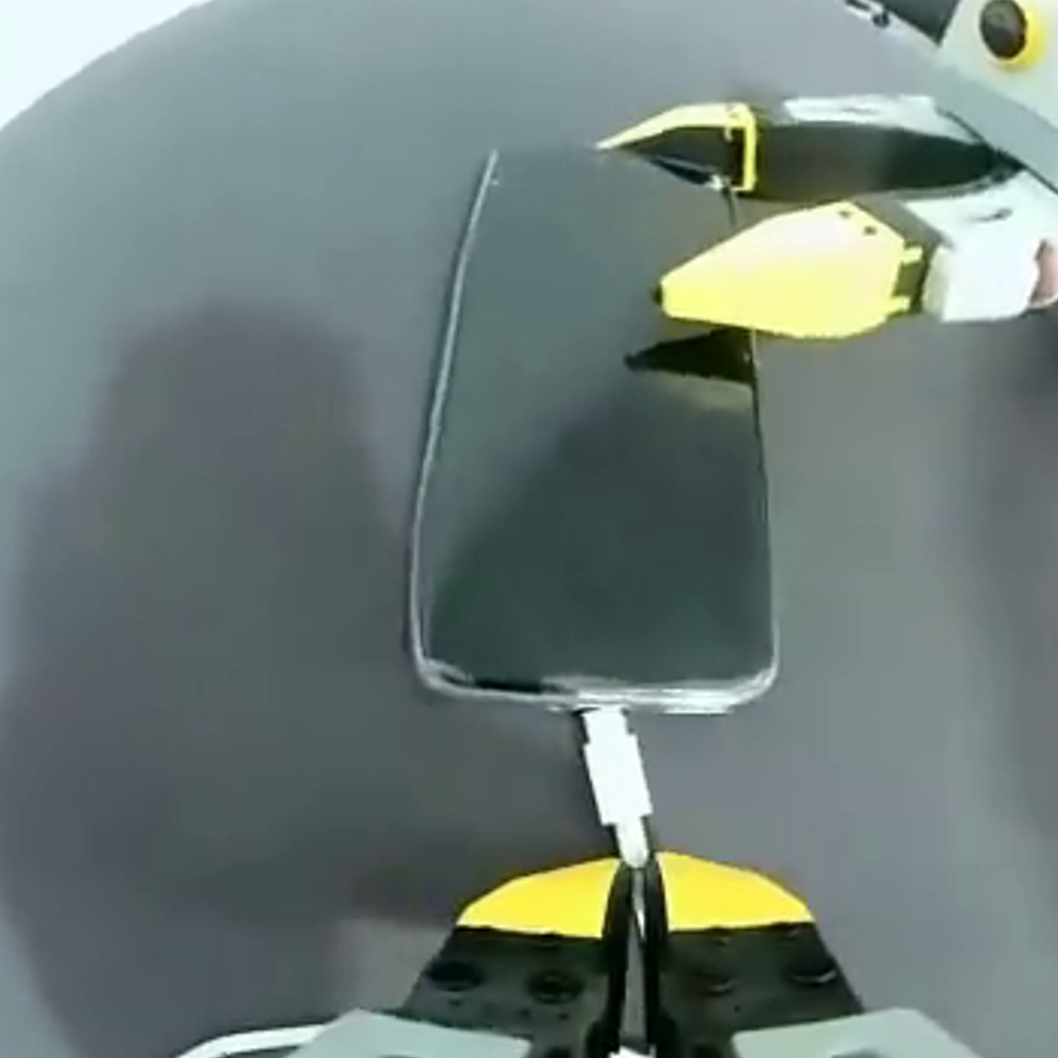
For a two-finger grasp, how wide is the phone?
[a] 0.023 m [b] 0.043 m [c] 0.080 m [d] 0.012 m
[c]
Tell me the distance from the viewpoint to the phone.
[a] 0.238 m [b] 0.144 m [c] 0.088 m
[b]
